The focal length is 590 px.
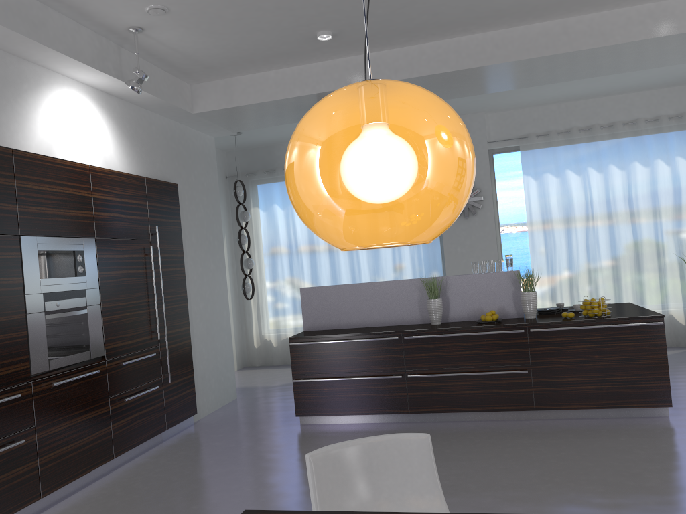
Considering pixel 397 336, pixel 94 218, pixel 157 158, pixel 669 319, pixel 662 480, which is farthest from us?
pixel 669 319

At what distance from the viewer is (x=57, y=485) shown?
4.18m

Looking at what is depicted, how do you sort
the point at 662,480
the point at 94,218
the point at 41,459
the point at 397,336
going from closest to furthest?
the point at 662,480, the point at 41,459, the point at 94,218, the point at 397,336

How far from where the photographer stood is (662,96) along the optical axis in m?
8.06

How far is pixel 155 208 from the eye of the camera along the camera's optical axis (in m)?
5.73

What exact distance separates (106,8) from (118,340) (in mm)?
2607

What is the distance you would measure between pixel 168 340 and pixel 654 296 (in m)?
6.33

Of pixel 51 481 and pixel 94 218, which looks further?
pixel 94 218

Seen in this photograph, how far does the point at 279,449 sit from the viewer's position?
5.01m

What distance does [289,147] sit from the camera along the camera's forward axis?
1075 mm

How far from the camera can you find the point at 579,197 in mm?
8256

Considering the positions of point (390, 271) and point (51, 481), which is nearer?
point (51, 481)

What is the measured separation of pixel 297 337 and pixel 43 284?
2.30 meters

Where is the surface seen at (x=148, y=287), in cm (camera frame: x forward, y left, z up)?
(550, 180, -28)

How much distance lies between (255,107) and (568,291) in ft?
16.4

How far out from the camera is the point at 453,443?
4.75 meters

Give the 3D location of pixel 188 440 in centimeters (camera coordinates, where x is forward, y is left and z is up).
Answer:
(553, 144, -171)

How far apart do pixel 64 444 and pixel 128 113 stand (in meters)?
2.98

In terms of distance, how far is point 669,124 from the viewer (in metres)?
7.97

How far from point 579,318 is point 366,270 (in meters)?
4.17

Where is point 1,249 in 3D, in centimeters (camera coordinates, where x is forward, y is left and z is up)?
(389, 224, 5)

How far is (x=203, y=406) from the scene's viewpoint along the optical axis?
21.1 ft

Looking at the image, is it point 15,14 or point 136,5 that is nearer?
point 15,14
